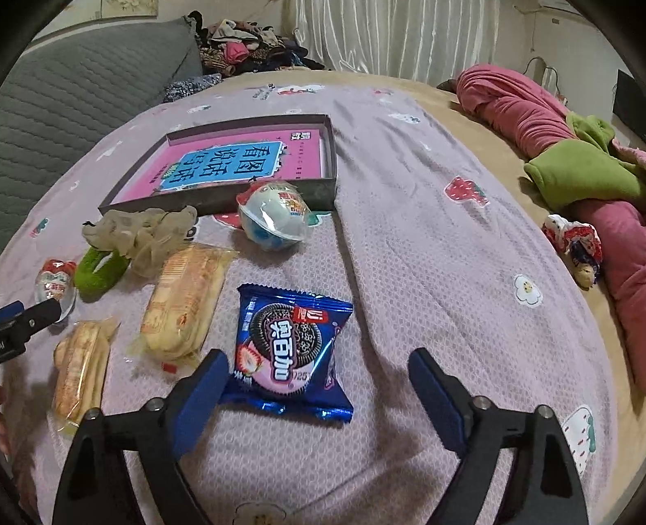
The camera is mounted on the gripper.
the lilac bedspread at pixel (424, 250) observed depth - 0.20 m
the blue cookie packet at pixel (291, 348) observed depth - 0.12 m
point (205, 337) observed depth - 0.14 m
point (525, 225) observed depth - 0.24 m
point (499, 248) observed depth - 0.20 m
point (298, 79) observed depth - 0.90 m
